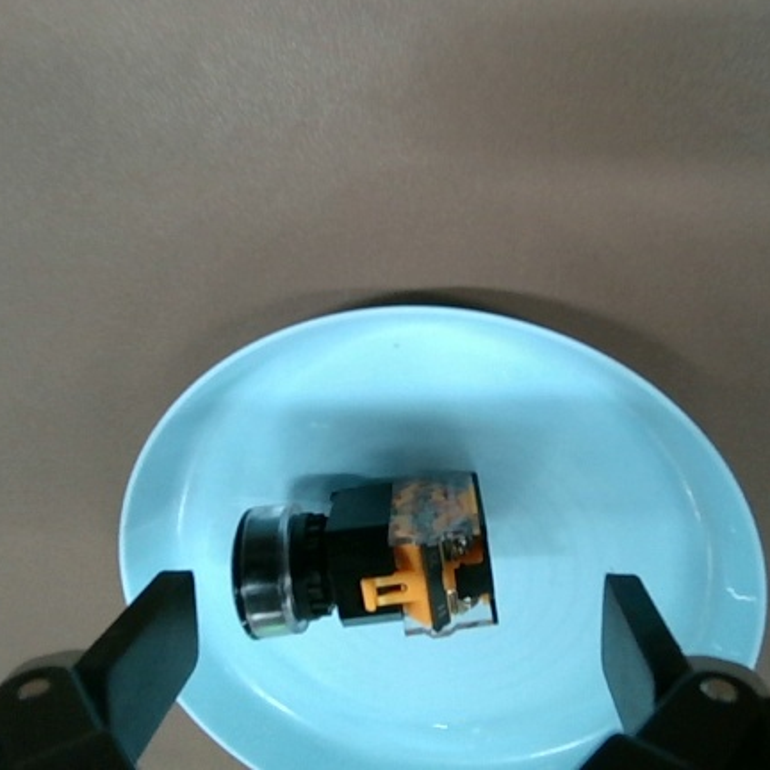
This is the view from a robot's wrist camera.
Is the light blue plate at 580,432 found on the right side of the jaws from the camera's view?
Yes.

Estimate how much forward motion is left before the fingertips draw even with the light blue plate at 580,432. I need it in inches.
1.0

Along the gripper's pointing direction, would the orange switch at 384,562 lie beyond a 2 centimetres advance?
No.

